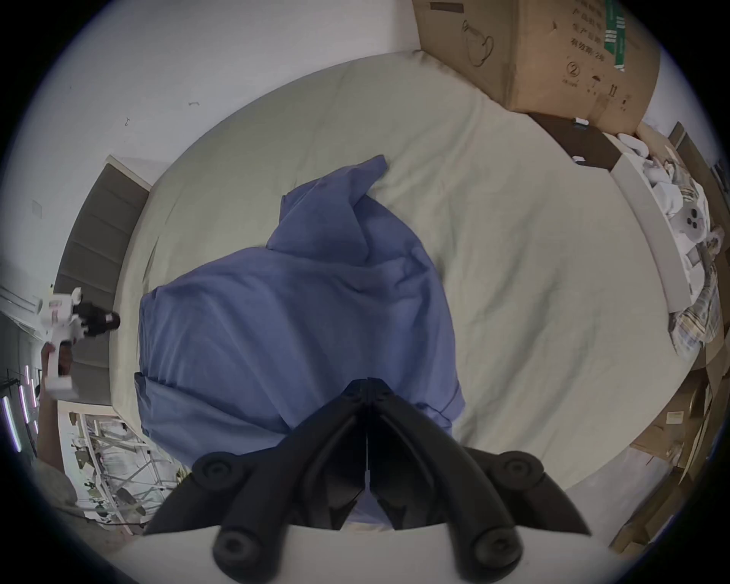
real distance the point at column 231, row 273 to the point at column 211, row 325	8 centimetres
the point at column 502, row 352 vs the point at column 396, row 254 nearer camera	the point at column 502, row 352
distance between the point at column 389, row 297 and the point at column 362, row 337	5 centimetres
distant one of the point at column 362, row 337, the point at column 211, row 325	the point at column 211, row 325
camera range to the point at column 231, row 273	27 centimetres
nearest to cam (the point at column 432, row 369|the point at column 389, row 297)	the point at column 432, row 369
the point at column 502, row 352 distance from the point at column 396, row 254	15 centimetres
